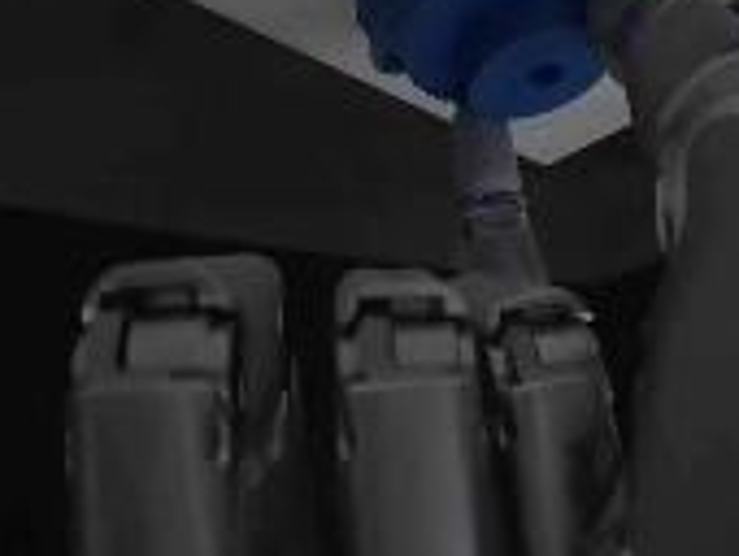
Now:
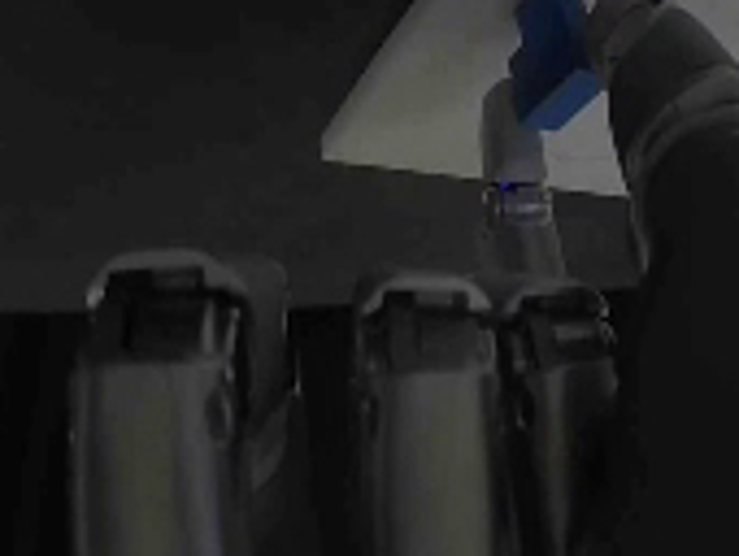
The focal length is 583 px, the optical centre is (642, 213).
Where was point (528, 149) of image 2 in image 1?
moved
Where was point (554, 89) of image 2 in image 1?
moved
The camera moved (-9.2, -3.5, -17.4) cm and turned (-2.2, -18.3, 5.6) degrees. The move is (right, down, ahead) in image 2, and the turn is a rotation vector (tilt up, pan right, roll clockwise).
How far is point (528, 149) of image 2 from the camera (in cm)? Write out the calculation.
Match in image 1: it moved, so can't triangulate
Depth ≈ 14.8 cm
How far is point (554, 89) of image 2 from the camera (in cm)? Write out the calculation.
Match in image 1: it moved, so can't triangulate
Depth ≈ 12.9 cm
